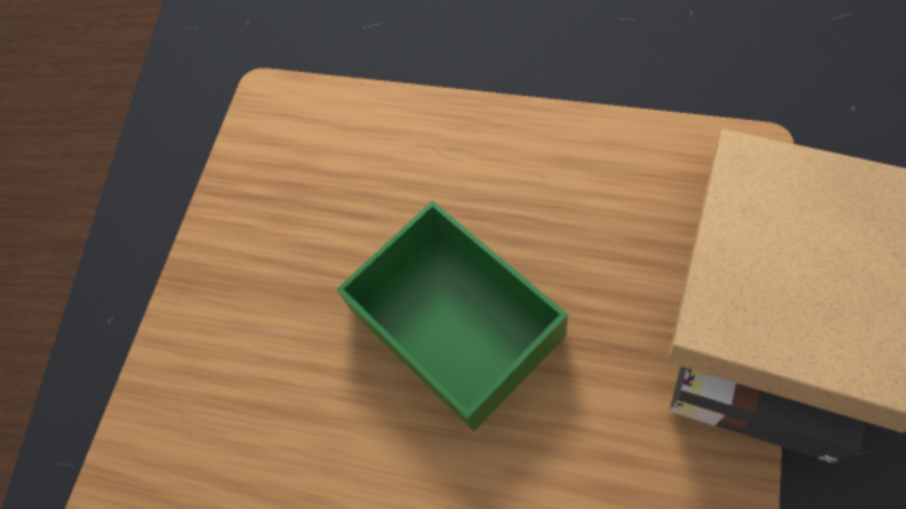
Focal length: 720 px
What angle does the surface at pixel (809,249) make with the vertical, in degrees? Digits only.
73
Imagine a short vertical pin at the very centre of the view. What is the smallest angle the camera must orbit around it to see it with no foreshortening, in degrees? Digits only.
64
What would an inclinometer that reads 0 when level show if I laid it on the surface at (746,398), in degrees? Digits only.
0
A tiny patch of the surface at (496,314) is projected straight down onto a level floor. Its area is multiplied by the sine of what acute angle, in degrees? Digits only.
90
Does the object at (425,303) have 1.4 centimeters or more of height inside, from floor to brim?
yes
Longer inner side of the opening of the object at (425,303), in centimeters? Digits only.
7.3
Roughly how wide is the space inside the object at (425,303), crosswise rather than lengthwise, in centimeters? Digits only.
5.2
